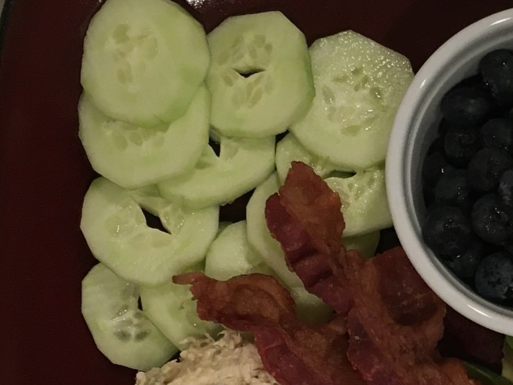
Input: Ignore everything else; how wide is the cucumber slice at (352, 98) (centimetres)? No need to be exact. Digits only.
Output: 4
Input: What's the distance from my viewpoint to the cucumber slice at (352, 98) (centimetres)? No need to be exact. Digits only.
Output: 33
